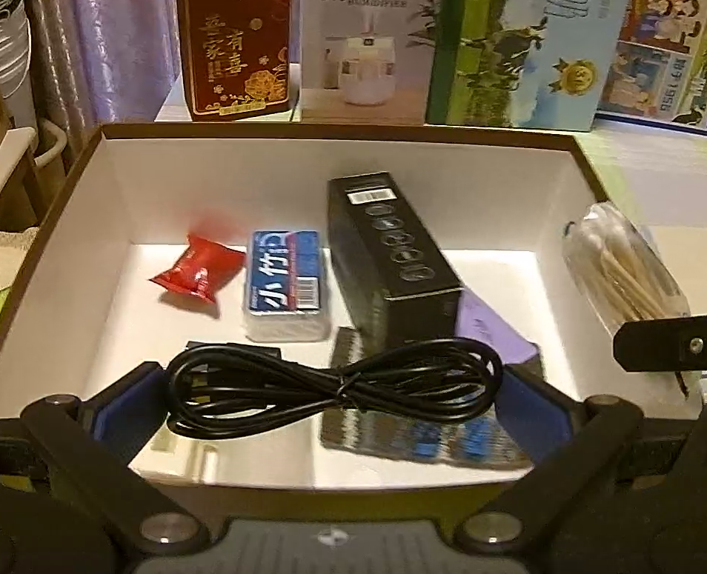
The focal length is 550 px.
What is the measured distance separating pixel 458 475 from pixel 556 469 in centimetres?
26.4

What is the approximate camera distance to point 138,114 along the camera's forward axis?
5.057 feet

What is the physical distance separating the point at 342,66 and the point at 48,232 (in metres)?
0.348

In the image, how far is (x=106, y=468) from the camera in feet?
0.242

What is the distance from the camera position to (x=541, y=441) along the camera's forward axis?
118 mm

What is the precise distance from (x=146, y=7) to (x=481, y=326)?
55.36 inches

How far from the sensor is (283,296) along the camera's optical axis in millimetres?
370

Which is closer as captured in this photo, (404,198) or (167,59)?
(404,198)

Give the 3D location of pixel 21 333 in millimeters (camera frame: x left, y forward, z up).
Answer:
(172, 250, -28)

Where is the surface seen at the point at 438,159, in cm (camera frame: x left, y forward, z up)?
(-6.0, 37.8, 8.9)

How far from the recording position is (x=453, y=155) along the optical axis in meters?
0.377

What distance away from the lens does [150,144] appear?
35.9 centimetres

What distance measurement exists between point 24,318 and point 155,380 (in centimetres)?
17.5

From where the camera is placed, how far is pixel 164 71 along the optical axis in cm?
147.0

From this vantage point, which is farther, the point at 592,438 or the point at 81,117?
the point at 81,117

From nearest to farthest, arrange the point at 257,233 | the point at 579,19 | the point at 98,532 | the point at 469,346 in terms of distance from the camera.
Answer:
the point at 98,532 → the point at 469,346 → the point at 257,233 → the point at 579,19

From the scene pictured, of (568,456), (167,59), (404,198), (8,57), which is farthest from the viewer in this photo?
(167,59)

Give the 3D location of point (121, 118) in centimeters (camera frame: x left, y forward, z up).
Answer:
(71.2, 152.9, 50.9)

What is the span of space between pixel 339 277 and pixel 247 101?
265 millimetres

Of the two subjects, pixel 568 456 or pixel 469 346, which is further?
pixel 469 346

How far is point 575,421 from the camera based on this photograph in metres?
0.104

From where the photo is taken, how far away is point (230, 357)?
14.3 centimetres

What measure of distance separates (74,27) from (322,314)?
139.8cm
